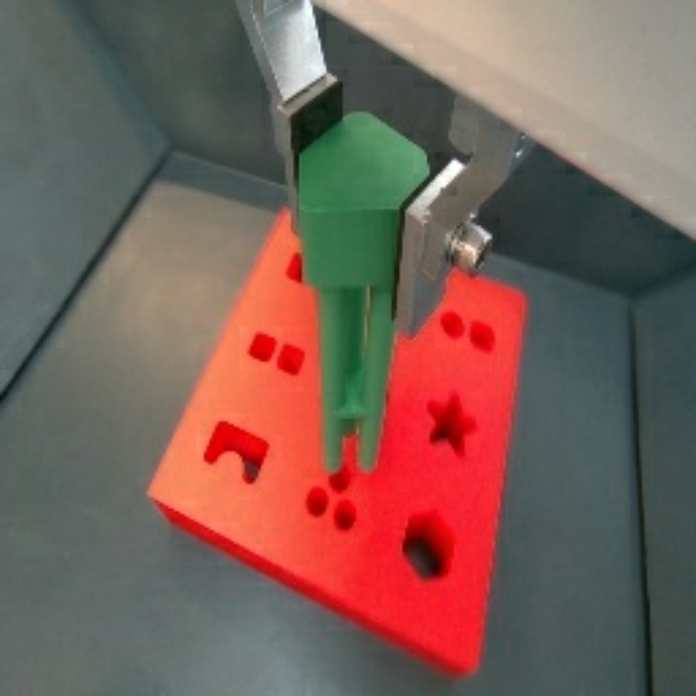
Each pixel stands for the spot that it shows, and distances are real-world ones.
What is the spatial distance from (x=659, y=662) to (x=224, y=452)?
1.067 feet

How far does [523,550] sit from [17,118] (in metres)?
0.536

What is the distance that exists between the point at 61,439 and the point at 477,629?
0.343m

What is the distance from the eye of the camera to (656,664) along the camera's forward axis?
287 mm

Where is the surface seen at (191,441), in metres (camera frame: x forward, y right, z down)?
(0.305, -0.107, 0.051)

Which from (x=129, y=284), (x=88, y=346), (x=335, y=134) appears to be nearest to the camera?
(x=335, y=134)

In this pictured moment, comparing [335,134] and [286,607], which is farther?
[286,607]

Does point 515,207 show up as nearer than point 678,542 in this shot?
No

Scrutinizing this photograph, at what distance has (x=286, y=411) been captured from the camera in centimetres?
31.6

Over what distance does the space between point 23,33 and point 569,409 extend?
58.5cm

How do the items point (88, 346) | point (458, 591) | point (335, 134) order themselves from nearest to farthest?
point (335, 134) < point (458, 591) < point (88, 346)

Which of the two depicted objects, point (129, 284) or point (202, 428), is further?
point (129, 284)

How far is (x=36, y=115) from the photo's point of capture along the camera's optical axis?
0.414 meters

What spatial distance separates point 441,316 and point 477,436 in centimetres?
8.3

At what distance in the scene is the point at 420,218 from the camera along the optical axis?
0.360 feet

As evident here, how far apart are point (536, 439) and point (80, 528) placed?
0.376 m

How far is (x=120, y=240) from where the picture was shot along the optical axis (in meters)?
0.452

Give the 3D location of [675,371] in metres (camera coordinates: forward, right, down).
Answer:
(0.356, 0.284, 0.015)

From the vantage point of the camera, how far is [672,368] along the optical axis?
360 mm

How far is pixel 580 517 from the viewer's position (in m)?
0.337

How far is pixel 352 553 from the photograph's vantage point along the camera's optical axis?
0.902ft

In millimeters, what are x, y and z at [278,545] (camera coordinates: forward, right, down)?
(276, -40, 97)

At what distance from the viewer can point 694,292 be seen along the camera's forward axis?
371 millimetres
